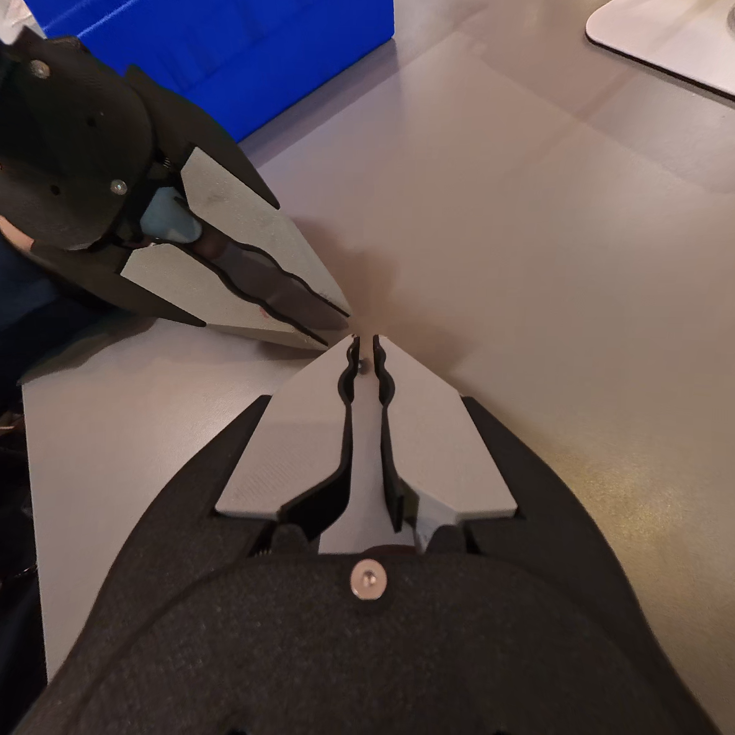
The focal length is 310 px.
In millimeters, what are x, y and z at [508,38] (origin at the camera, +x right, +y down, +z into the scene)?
(120, -279, 262)

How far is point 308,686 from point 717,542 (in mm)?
168

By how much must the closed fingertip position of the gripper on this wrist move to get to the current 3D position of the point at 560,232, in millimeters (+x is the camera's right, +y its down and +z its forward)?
(116, -66, 32)

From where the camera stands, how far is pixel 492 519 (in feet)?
0.208

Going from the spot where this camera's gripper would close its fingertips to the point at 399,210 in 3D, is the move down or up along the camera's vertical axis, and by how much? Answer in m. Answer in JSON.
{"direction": "up", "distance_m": 0.098}

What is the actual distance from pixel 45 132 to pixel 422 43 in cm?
32.3

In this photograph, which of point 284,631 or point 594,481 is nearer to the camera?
point 284,631

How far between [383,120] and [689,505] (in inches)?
12.58

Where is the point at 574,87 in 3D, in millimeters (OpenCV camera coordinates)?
(151, -205, 225)

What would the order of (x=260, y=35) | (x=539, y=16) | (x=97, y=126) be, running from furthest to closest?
(x=539, y=16) → (x=260, y=35) → (x=97, y=126)

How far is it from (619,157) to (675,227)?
61mm

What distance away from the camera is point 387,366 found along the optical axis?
11.1 centimetres

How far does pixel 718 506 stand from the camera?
124mm

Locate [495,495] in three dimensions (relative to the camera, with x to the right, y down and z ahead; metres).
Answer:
(0.028, 0.028, 0.067)

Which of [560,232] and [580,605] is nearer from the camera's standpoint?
[580,605]

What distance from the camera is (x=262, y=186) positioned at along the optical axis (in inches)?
5.66

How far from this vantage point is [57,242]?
129 millimetres

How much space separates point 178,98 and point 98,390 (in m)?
0.196

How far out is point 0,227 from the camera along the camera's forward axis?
0.582 feet

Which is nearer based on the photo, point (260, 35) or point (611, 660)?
point (611, 660)

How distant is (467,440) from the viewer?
8.0cm

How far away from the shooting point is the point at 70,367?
23.6 centimetres

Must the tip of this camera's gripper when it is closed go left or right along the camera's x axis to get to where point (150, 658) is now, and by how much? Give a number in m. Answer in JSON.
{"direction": "left", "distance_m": 0.029}

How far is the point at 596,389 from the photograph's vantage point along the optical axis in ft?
0.491

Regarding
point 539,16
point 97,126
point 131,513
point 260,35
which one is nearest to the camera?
point 97,126

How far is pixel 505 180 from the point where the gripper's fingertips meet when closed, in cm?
15.6

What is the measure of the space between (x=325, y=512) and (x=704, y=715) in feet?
0.207
